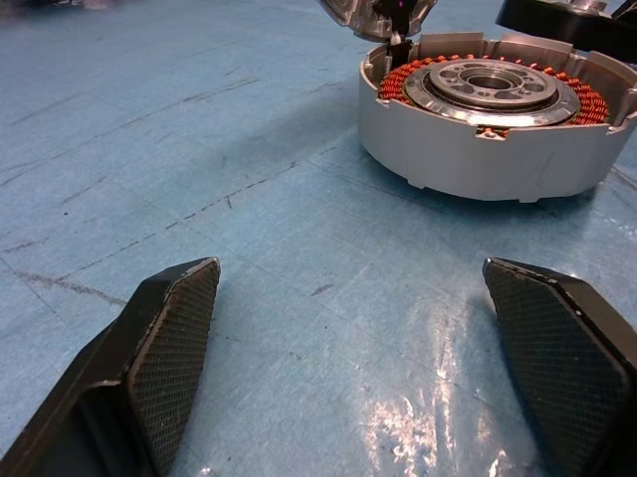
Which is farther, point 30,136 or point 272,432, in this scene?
point 30,136

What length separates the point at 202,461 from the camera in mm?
79

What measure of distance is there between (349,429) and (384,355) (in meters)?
0.020

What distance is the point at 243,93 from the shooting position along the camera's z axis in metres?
0.211

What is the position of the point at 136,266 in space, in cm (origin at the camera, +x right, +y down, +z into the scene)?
(-5.6, 0.7, 12.0)

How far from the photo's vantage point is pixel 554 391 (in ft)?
0.236

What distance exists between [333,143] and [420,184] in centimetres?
5.7

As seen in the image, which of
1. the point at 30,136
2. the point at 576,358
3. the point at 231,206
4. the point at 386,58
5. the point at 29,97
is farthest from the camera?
the point at 29,97

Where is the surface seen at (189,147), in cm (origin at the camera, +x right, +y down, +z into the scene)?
(-5.7, -4.2, 17.2)

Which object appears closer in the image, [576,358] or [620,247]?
[576,358]

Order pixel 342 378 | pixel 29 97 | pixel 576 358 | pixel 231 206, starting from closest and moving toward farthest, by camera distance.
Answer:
1. pixel 576 358
2. pixel 342 378
3. pixel 231 206
4. pixel 29 97

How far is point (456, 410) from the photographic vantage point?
0.086 m

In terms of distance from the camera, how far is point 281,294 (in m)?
0.111

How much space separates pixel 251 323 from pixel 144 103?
0.522ft

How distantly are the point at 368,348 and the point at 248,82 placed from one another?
180 mm

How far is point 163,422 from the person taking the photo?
0.070 metres

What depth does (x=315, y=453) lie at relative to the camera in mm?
80

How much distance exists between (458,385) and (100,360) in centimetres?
7.4

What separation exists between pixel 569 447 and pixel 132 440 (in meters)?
0.074

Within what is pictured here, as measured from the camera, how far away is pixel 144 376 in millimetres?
63

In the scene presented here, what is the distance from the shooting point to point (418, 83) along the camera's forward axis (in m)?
0.143

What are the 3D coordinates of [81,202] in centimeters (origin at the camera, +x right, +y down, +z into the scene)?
(-8.9, -1.6, 14.5)

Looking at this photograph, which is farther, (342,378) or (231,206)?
(231,206)
